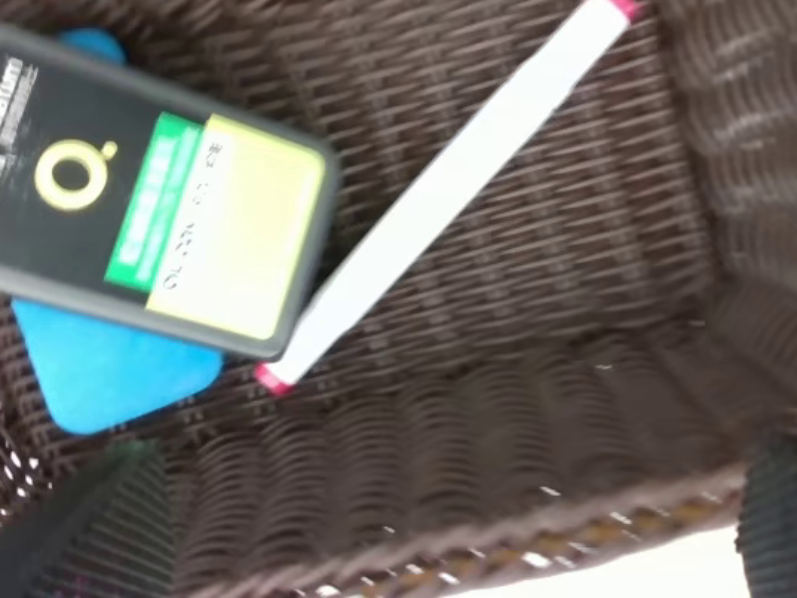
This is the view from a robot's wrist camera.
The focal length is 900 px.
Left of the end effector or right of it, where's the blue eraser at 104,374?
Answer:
Left.
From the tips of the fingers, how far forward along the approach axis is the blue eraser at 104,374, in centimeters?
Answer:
I'd say 11.2 cm.
